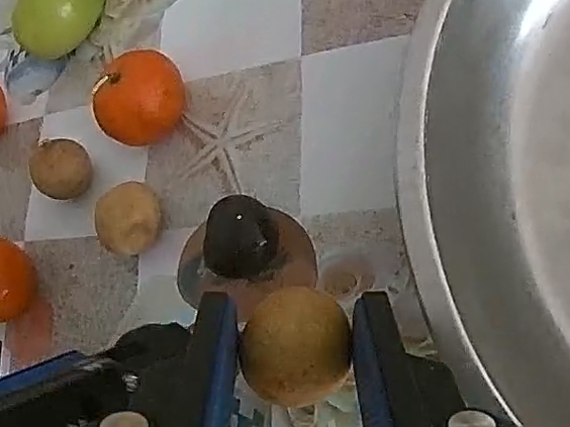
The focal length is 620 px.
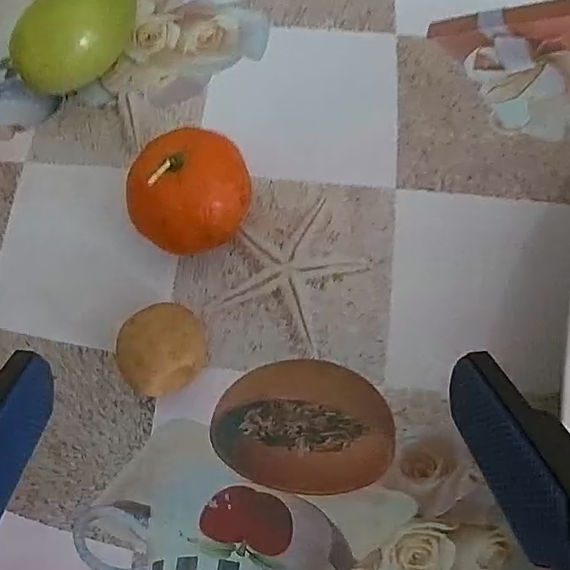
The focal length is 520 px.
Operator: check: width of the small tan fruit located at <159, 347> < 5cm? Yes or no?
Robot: Yes
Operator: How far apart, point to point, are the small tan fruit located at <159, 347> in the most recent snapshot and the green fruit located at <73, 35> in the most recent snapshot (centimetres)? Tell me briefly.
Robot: Roughly 10.7cm in a straight line.
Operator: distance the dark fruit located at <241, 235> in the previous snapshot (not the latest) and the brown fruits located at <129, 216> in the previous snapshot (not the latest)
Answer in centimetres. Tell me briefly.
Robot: 4.6cm or so.
